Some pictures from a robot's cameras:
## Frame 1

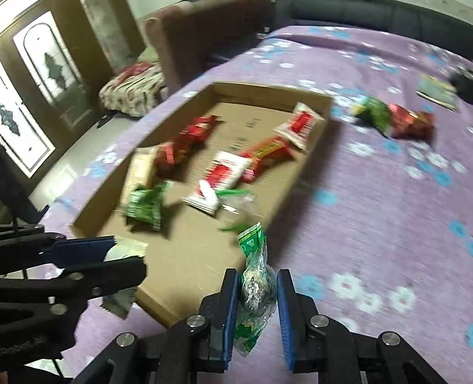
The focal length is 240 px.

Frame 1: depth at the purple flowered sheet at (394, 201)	19.1 cm
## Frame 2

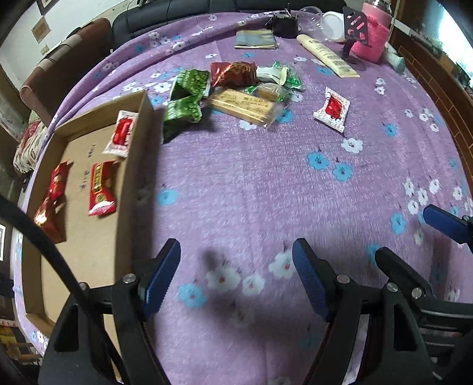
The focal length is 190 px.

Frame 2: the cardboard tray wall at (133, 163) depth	15.4 cm
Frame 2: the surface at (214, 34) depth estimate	28.3 cm
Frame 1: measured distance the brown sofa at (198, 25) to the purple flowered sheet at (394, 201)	142.2 cm
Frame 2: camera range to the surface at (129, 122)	17.7 cm
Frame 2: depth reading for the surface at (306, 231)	14.2 cm
